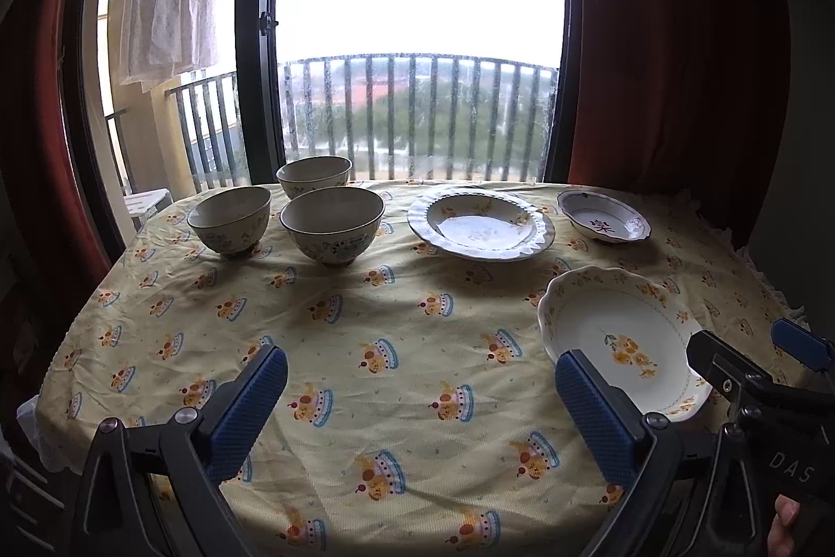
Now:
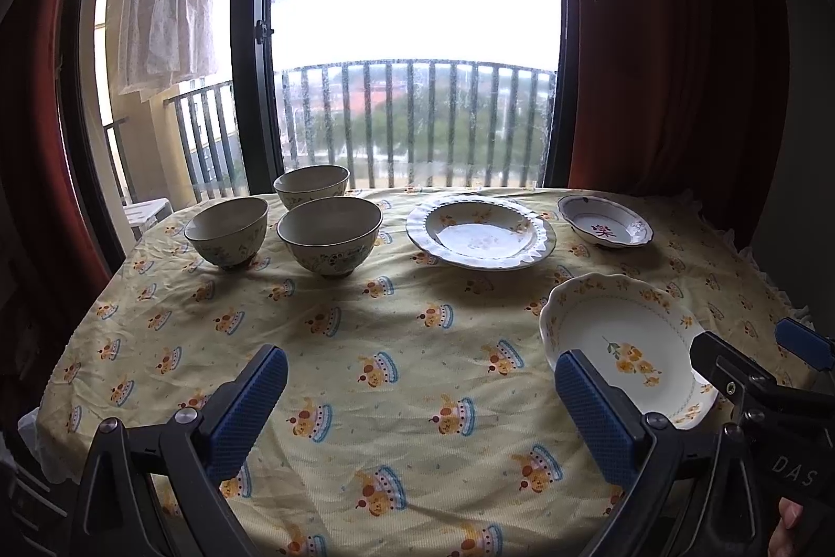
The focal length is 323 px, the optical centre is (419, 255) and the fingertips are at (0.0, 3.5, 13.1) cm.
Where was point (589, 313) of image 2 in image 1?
[586, 305]
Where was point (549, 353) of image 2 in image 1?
[547, 343]
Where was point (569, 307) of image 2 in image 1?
[567, 299]
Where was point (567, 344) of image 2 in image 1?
[565, 335]
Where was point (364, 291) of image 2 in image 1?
[366, 279]
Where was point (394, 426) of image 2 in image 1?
[394, 411]
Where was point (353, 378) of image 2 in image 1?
[354, 364]
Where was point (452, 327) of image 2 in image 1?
[452, 316]
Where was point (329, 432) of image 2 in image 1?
[329, 417]
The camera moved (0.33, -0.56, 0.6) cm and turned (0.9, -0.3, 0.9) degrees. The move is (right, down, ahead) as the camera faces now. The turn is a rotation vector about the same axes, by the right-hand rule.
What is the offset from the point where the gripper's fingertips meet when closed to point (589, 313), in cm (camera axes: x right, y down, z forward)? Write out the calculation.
Match in image 1: (586, 305)
Lens distortion: too large to triangulate
Estimated depth ≈ 31.9 cm
Right of the camera ≈ 18.8 cm
Down from the camera ≈ 6.4 cm
Offset = (right, down, depth) - fingertips = (18.8, 6.4, 31.9) - (0.0, 3.5, 13.1) = (18.8, 2.9, 18.8) cm
Between the fingers? no
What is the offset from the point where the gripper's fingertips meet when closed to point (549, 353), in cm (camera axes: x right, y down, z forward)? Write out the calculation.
Match in image 1: (547, 343)
Lens distortion: small
Corrected for the turn = (547, 343) rotated by (-0.9, 0.3, -0.9) degrees = (551, 347)
Parallax in y = 347 - 353 = -6 px, too small to triangulate
Estimated depth ≈ 25.0 cm
Right of the camera ≈ 11.0 cm
Down from the camera ≈ 8.4 cm
Offset = (right, down, depth) - fingertips = (11.0, 8.4, 25.0) - (0.0, 3.5, 13.1) = (11.0, 4.9, 11.9) cm
Between the fingers? no
